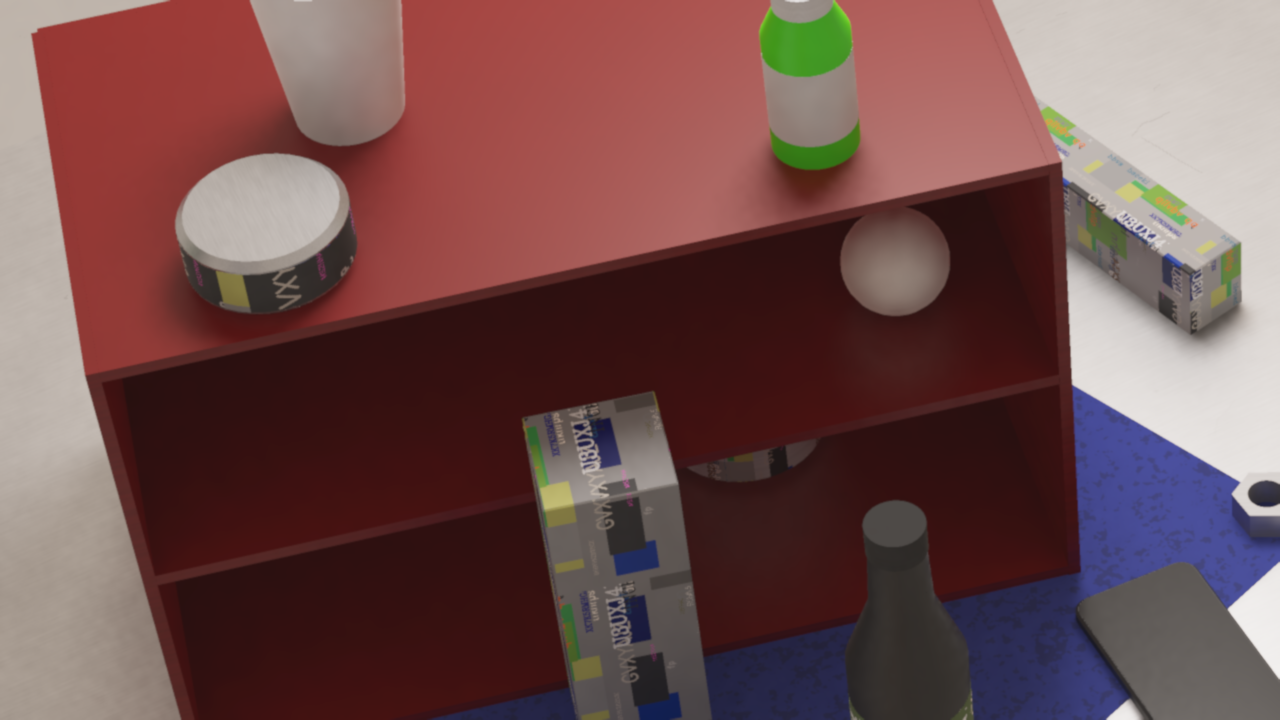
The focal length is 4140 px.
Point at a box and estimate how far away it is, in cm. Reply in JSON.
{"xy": [618, 561], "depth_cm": 204.2}
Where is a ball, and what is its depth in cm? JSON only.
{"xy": [895, 261], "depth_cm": 212.0}
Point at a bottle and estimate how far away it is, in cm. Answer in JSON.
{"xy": [904, 629], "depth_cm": 197.3}
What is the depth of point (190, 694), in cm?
217.4
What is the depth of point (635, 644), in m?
2.085
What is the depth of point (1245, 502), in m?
2.223
